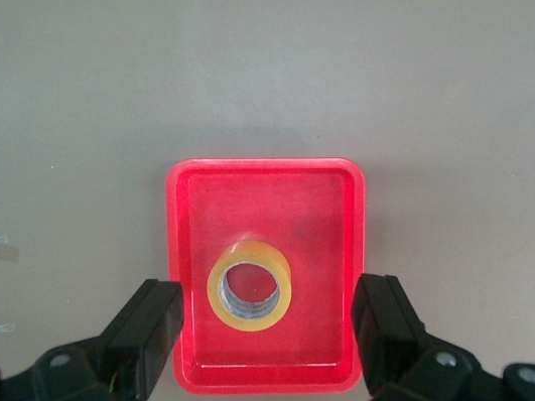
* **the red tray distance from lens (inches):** 21.7
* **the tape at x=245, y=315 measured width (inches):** 4.3
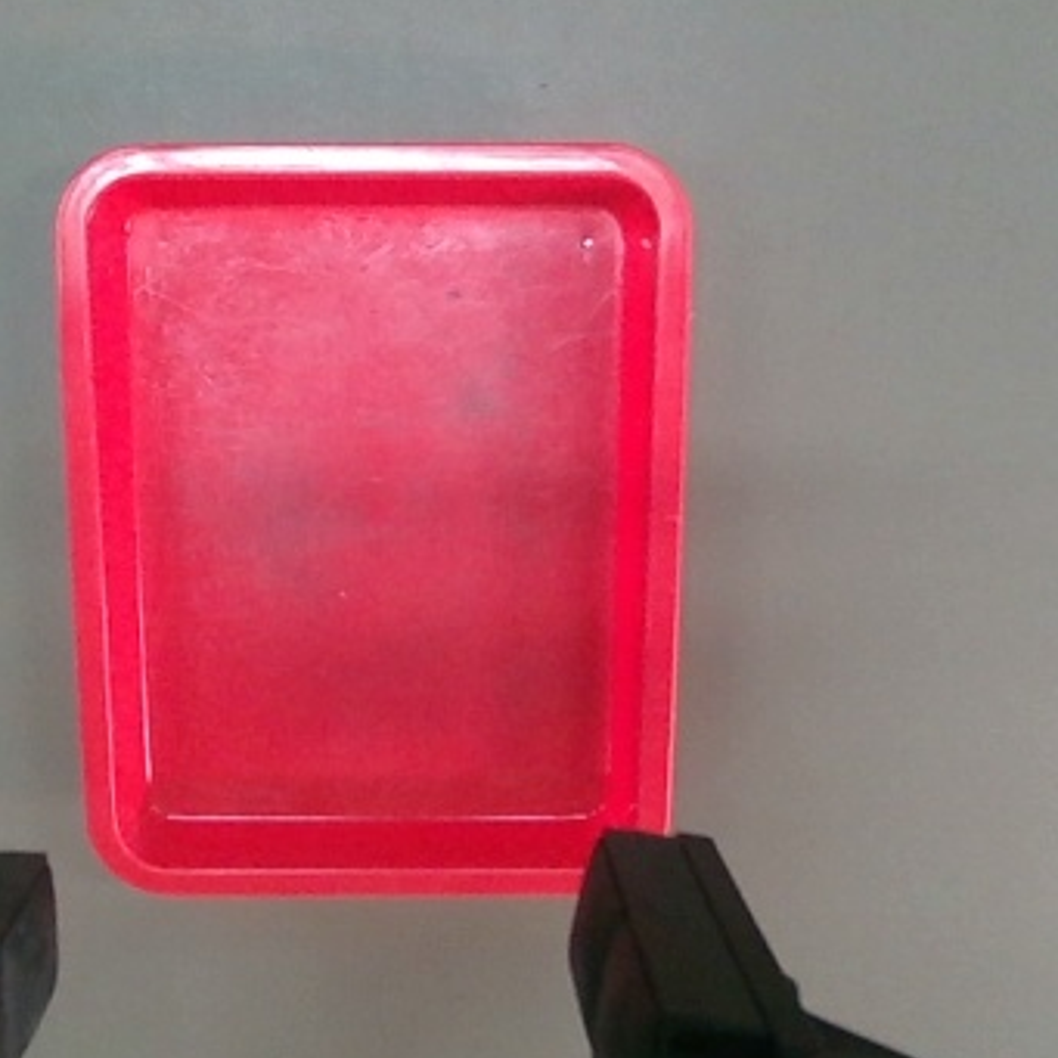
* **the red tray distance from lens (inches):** 21.1
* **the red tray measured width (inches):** 10.4
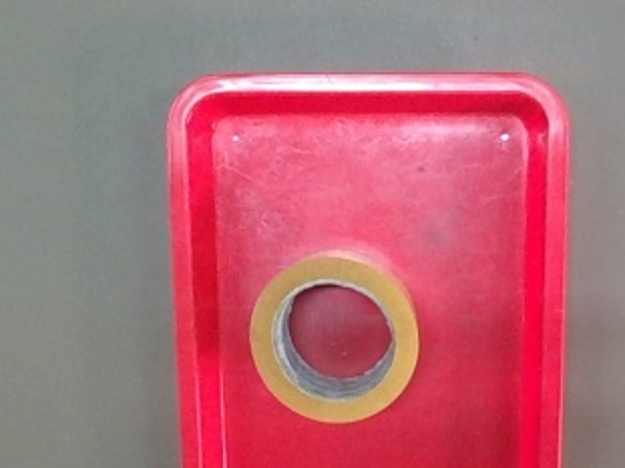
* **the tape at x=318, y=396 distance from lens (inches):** 20.4
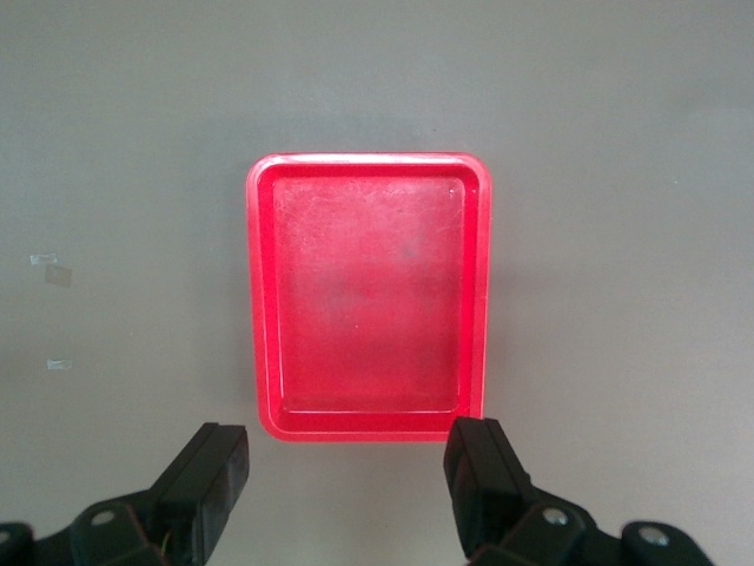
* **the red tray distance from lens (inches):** 20.8
